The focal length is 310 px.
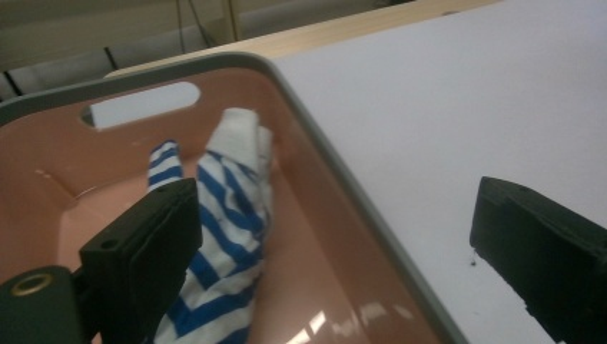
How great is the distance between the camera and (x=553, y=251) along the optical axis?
2.61 inches

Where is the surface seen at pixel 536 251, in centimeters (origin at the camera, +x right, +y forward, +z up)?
(5.3, 7.0, -1.8)

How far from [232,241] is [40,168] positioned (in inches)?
6.49

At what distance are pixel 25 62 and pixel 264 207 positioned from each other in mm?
1416

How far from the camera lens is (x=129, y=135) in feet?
0.789

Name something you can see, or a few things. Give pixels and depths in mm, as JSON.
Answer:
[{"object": "cloth", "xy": [224, 215], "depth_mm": 169}]

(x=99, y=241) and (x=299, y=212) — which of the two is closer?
(x=99, y=241)

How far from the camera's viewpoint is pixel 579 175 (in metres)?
0.276

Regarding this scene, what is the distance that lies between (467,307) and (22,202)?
0.302 meters

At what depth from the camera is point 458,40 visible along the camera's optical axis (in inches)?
16.86

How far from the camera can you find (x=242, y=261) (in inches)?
6.19

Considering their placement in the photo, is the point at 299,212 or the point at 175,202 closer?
the point at 175,202

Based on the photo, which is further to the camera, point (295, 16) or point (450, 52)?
point (295, 16)

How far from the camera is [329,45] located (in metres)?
0.415

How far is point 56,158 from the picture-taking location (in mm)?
223

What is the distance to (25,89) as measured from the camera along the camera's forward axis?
1425 millimetres

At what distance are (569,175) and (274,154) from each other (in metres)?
0.264

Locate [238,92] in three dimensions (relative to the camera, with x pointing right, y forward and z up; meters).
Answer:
(-0.052, 0.247, 0.063)
